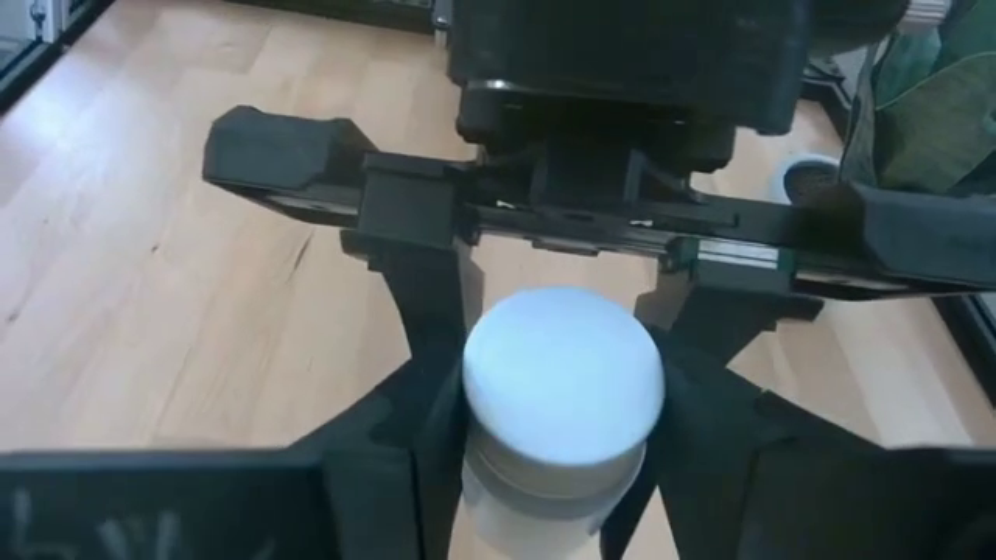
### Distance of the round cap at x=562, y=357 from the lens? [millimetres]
approximately 89 mm

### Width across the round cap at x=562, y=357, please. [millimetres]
approximately 34 mm

